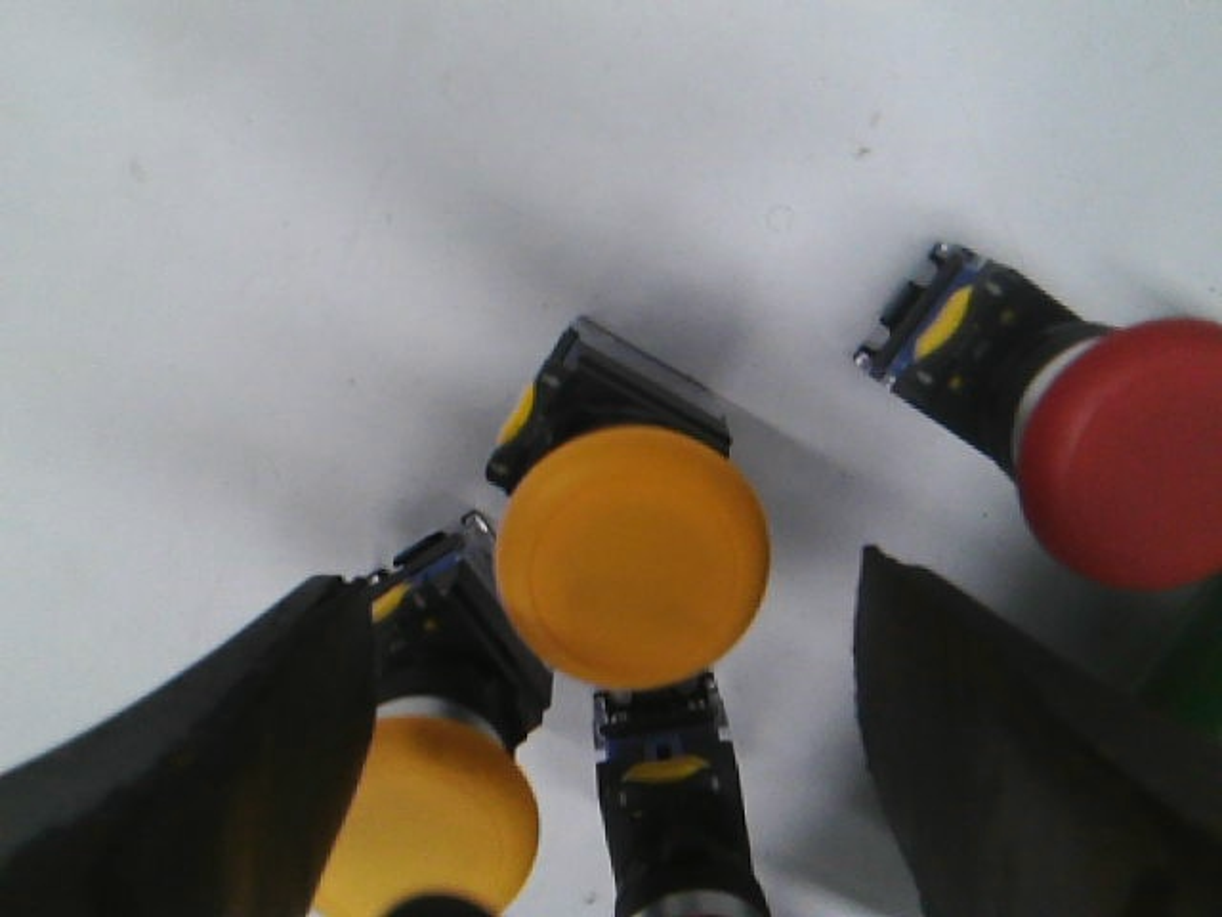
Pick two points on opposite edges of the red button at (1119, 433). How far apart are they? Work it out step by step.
Actual size ≈ 3.6 cm
Opposite edges: (1119, 331), (1119, 585)
Apparent size = 585 - 331 = 254 px
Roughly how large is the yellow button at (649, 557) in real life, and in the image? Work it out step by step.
Actual size ≈ 3.8 cm
Opposite edges: (497, 557), (766, 557)
Apparent size = 766 - 497 = 269 px
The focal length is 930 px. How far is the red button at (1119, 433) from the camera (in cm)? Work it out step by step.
Distance from the camera = focal length · actual size / apparent size = 930 · 3.6 / 254 = 13.2 cm
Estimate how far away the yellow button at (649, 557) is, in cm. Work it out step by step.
Distance from the camera = focal length · actual size / apparent size = 930 · 3.8 / 269 = 13.1 cm
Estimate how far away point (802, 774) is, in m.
0.230
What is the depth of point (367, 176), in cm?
18.6
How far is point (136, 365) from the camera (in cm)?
19.5
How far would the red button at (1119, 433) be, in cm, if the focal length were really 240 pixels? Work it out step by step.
Distance from the camera = focal length · actual size / apparent size = 240 · 3.6 / 254 = 3.4 cm
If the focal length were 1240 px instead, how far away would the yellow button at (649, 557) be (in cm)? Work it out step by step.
Distance from the camera = focal length · actual size / apparent size = 1240 · 3.8 / 269 = 17.5 cm
